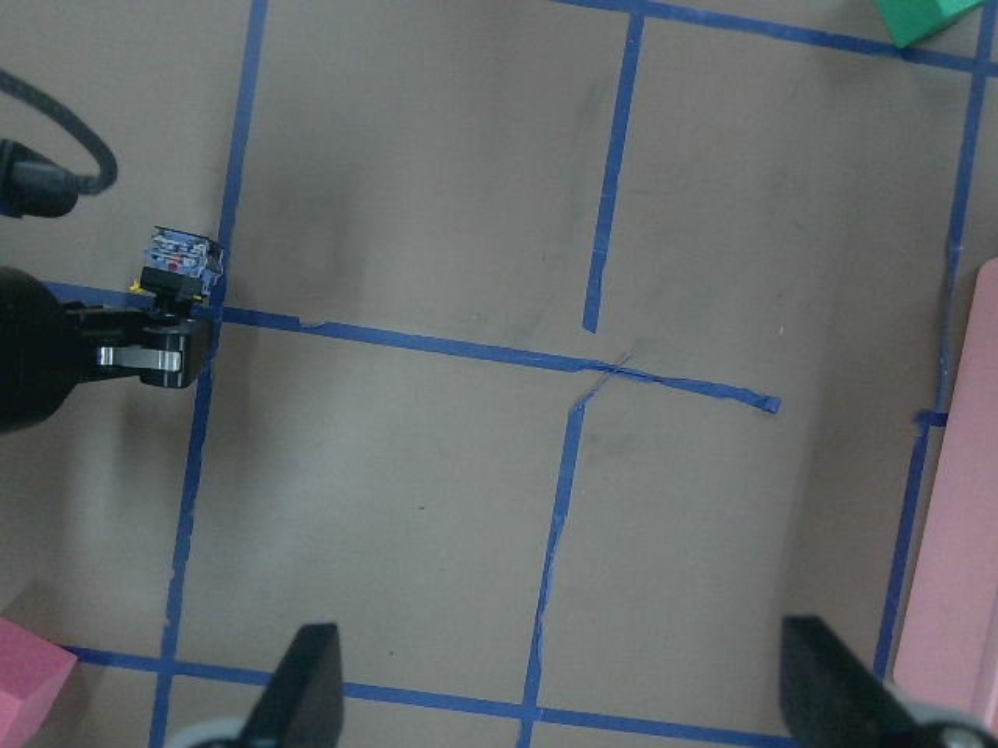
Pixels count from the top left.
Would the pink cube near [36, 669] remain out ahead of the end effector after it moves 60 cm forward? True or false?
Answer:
false
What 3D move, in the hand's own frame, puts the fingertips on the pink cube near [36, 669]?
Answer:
left by 30.2 cm; down by 15.2 cm; forward by 26.6 cm
